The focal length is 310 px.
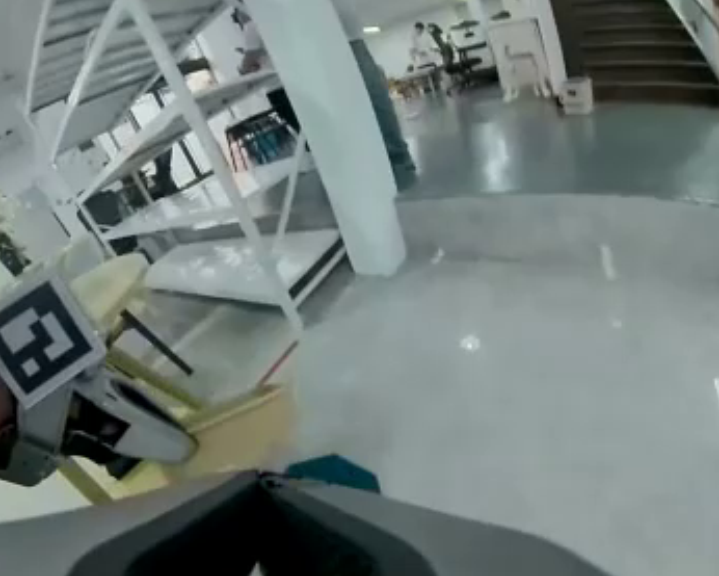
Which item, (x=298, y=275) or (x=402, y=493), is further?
(x=298, y=275)

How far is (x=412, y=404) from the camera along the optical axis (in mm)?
961

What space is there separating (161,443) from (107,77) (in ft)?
6.146

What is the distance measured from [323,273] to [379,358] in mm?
548

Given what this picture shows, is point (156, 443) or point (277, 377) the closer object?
point (156, 443)

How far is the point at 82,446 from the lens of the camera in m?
0.169

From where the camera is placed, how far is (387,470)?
79.7 cm

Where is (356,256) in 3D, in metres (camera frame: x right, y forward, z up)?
(-0.013, 1.585, 0.154)

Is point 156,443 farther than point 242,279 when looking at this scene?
No

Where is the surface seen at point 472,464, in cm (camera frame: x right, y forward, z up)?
(31.4, 76.5, -44.1)

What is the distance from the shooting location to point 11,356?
4.21 inches

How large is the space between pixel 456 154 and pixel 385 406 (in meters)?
1.530

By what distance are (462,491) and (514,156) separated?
1544mm

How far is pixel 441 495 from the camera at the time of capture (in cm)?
71.4

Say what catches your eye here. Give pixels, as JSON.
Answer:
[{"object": "container", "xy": [225, 423]}]

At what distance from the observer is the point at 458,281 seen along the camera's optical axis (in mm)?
1397

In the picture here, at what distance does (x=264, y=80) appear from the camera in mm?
1223

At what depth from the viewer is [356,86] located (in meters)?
1.215
